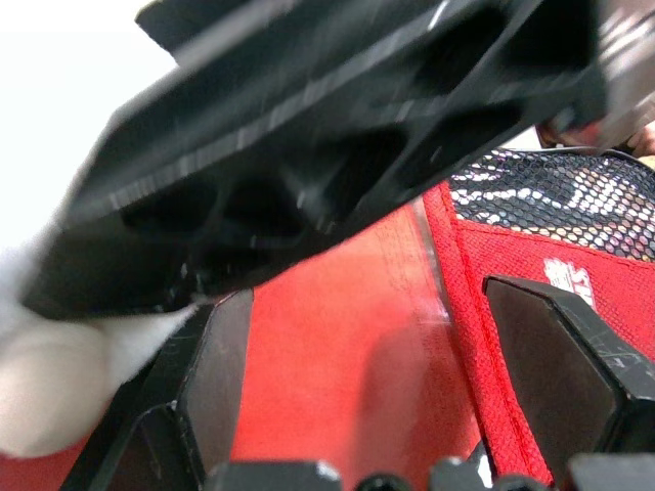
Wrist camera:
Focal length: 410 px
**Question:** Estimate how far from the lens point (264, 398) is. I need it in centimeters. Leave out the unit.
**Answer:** 9.9

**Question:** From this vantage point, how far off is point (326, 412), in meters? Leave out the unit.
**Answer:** 0.100

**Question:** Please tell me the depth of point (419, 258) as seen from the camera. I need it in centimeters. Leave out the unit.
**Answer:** 13.1

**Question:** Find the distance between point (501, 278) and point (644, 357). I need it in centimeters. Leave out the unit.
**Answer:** 3.8

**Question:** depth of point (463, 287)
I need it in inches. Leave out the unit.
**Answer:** 4.9

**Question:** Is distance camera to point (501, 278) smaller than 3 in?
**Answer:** No

